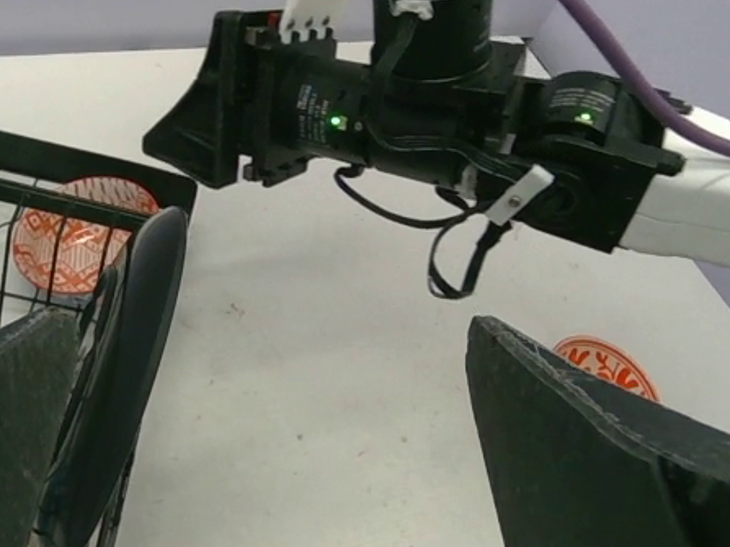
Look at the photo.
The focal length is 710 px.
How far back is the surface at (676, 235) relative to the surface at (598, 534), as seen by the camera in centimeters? I'd say 25.5 cm.
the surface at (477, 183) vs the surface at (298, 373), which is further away The surface at (298, 373), it's more distant.
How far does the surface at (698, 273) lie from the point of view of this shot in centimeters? Roughly 89.5 cm from the viewpoint.
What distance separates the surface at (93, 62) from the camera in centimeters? It's 73.8 cm away.
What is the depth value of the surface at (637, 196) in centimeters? It's about 33.1 cm away.
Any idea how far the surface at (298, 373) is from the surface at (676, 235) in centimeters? Somewhere around 36.3 cm.
